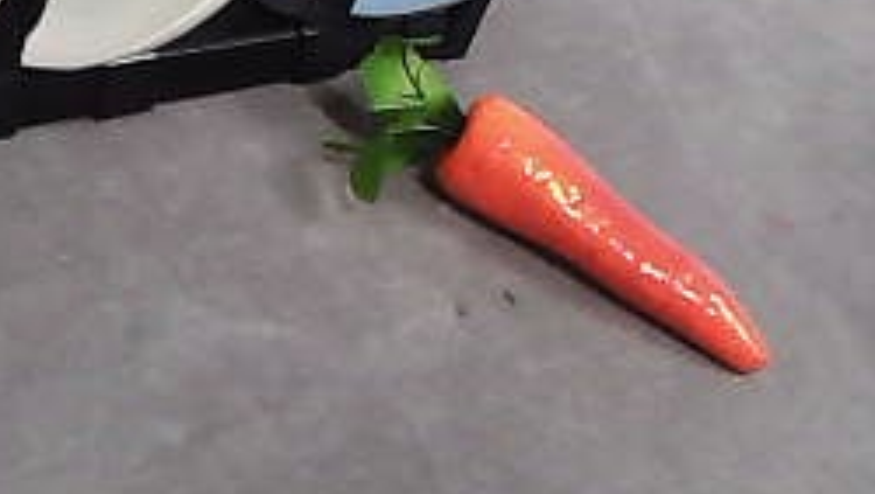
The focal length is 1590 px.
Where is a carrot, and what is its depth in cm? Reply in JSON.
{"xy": [498, 159], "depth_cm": 56.8}
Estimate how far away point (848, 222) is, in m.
0.686
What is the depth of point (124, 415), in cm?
45.7
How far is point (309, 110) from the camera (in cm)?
60.3
